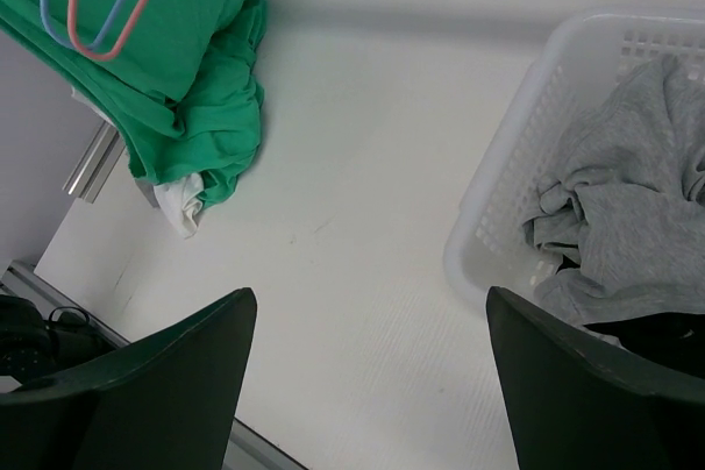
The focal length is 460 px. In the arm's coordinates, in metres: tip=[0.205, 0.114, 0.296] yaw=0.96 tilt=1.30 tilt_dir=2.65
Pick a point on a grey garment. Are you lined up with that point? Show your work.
Grey garment: at (640, 200)
Where the gripper would land if lowered vertically: (503, 381)
Error right in the picture ≈ 0.114 m
Error up in the picture ≈ 0.096 m
Picture right, in the arm's axes = (cos(yaw), sin(yaw)) = (cos(0.96), sin(0.96)) = (0.574, 0.819)
Picture up, in the arm's axes = (-sin(yaw), cos(yaw)) = (-0.819, 0.574)
Move = error right × picture right + error up × picture up = 0.114 × (0.574, 0.819) + 0.096 × (-0.819, 0.574) = (-0.013, 0.148) m
New position = tip + move = (0.205, 0.114) + (-0.013, 0.148) = (0.192, 0.262) m
Length of the move = √((-0.013)² + 0.148²) = 0.149 m
Lined up (within 0.02 m)? 0.149 ≥ 0.02, so no
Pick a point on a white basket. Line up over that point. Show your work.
White basket: at (596, 47)
Where the gripper would land if lowered vertically: (503, 381)
Error right in the picture ≈ 0.117 m
Error up in the picture ≈ 0.254 m
Picture right, in the arm's axes = (cos(yaw), sin(yaw)) = (cos(0.96), sin(0.96)) = (0.574, 0.819)
Picture up, in the arm's axes = (-sin(yaw), cos(yaw)) = (-0.819, 0.574)
Move = error right × picture right + error up × picture up = 0.117 × (0.574, 0.819) + 0.254 × (-0.819, 0.574) = (-0.141, 0.242) m
New position = tip + move = (0.205, 0.114) + (-0.141, 0.242) = (0.064, 0.356) m
Length of the move = √((-0.141)² + 0.242²) = 0.280 m
Lined up before the move (within 0.02 m)? 0.280 ≥ 0.02, so no
